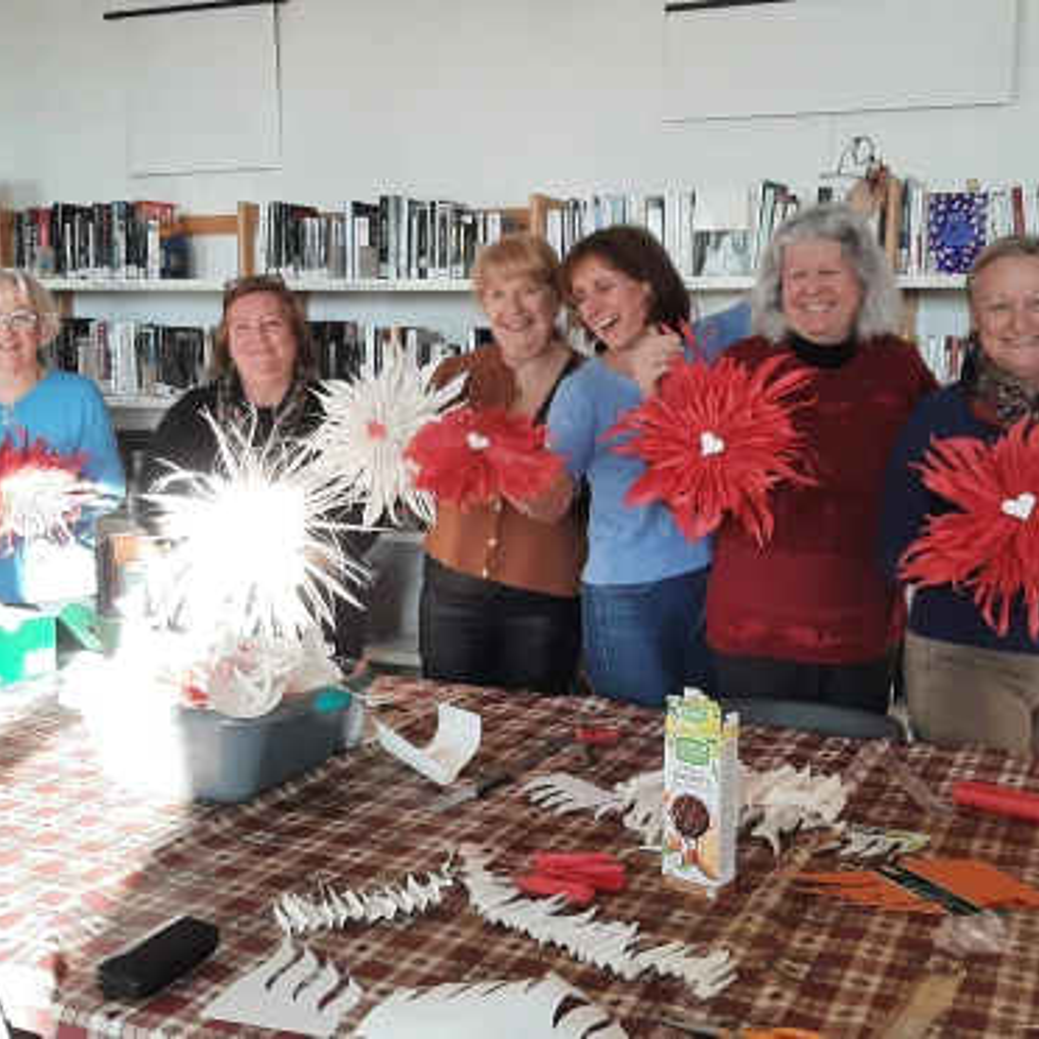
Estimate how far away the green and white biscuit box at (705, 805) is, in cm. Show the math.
Edge pixels: (701, 692), (701, 888)
Actual size ≈ 22.9 cm
Apparent size = 888 - 692 = 196 px
Focal length ≈ 1320 px
Depth = focal length · actual size / apparent size = 1320 · 22.9 / 196 = 154.2 cm
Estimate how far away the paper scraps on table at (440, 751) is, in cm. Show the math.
Edge pixels: (376, 737), (481, 737)
Actual size ≈ 15.8 cm
Apparent size = 481 - 376 = 105 px
Depth = focal length · actual size / apparent size = 1320 · 15.8 / 105 = 198.6 cm
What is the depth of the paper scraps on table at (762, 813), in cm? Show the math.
Edge pixels: (607, 807), (846, 807)
Actual size ≈ 31.6 cm
Apparent size = 846 - 607 = 239 px
Depth = focal length · actual size / apparent size = 1320 · 31.6 / 239 = 174.5 cm
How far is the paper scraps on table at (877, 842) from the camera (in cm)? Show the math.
Edge pixels: (826, 842), (929, 842)
Actual size ≈ 12.9 cm
Apparent size = 929 - 826 = 103 px
Depth = focal length · actual size / apparent size = 1320 · 12.9 / 103 = 165.3 cm
